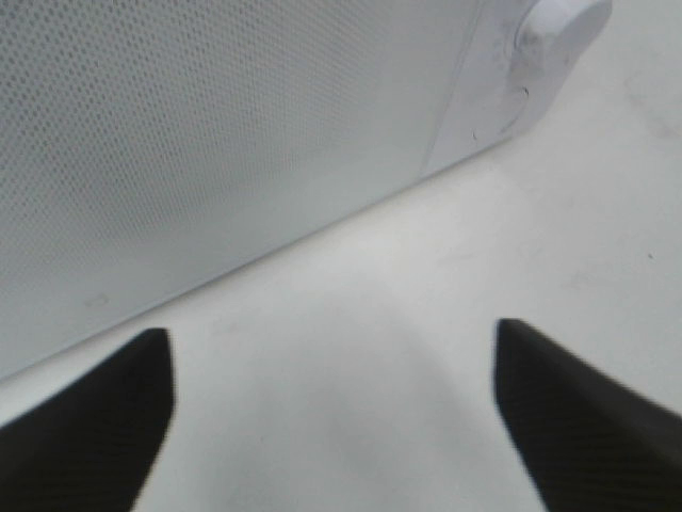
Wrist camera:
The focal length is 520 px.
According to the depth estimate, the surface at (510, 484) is 24 cm from the camera.
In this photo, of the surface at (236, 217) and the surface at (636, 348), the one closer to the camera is the surface at (236, 217).
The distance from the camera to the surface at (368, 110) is 22 cm.
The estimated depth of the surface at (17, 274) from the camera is 18 cm.
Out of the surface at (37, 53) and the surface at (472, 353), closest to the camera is the surface at (37, 53).
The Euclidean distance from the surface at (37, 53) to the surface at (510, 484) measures 24 cm.
